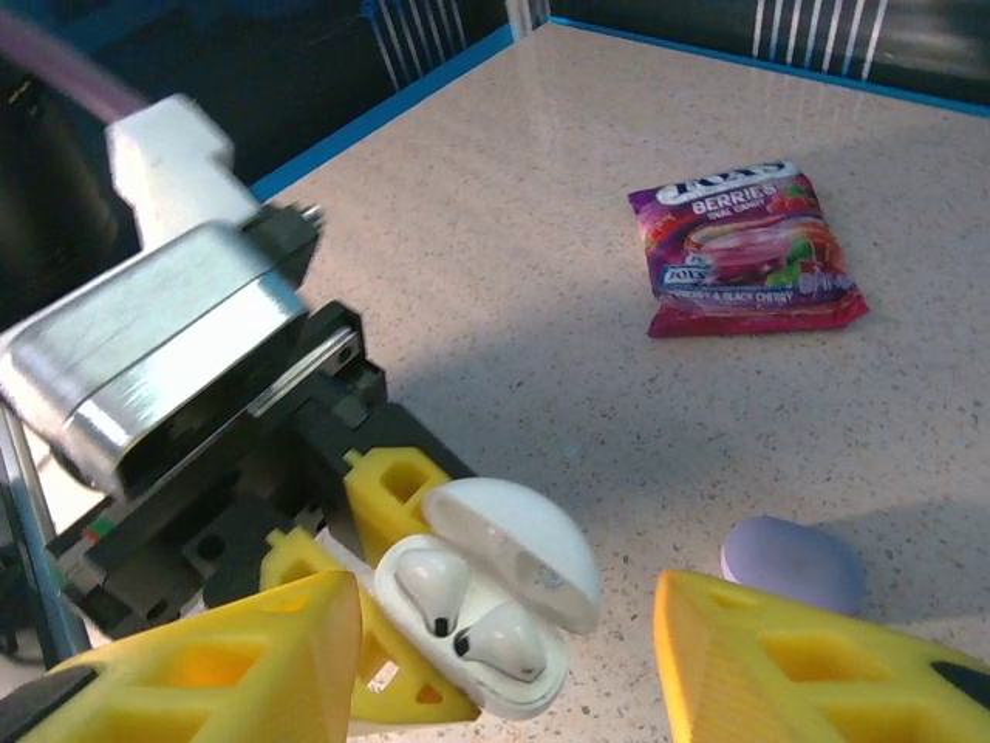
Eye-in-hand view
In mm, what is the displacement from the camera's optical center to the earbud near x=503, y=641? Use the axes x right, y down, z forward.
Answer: (1, 55, 126)
